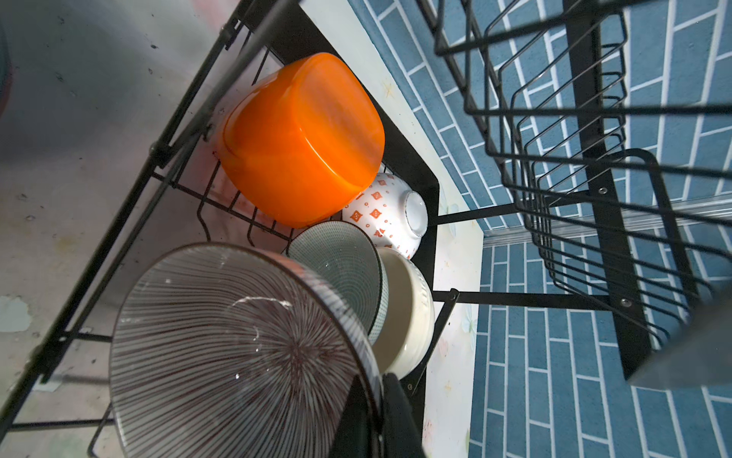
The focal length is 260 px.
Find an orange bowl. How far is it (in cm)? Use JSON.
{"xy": [301, 148], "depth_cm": 15.9}
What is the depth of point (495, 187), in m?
0.623
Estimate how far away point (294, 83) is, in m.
0.158
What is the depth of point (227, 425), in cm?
12.2
